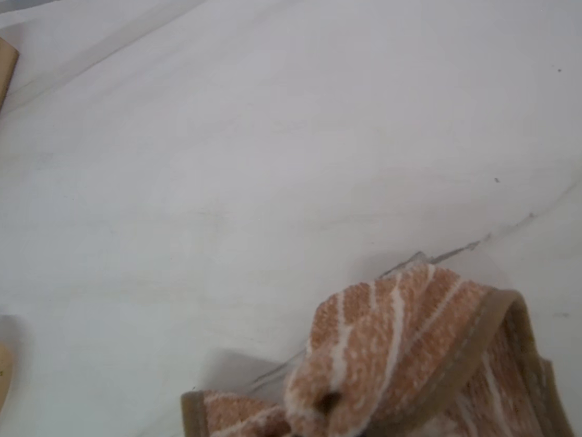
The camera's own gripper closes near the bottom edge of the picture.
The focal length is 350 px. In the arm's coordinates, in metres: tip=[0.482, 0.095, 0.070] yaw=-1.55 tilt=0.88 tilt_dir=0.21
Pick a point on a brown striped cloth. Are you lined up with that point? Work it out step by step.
Brown striped cloth: pixel (405, 353)
Where the gripper would land, going straight down: (328, 420)
Error right in the image ≈ 0.022 m
Error up in the image ≈ 0.016 m
Image right, in the arm's axes = (cos(yaw), sin(yaw)) = (cos(-1.55), sin(-1.55)) = (0.021, -1.000)
Image up, in the arm's axes = (-sin(yaw), cos(yaw)) = (1.000, 0.021)
Move = error right · image right + error up · image up = 0.022 · (0.021, -1.000) + 0.016 · (1.000, 0.021) = (0.016, -0.022) m
New position = tip + move = (0.482, 0.095) + (0.016, -0.022) = (0.498, 0.073) m
Distance to move = √(0.016² + (-0.022)²) = 0.027 m
Lined up (within 0.02 m)? 0.027 ≥ 0.02, so no
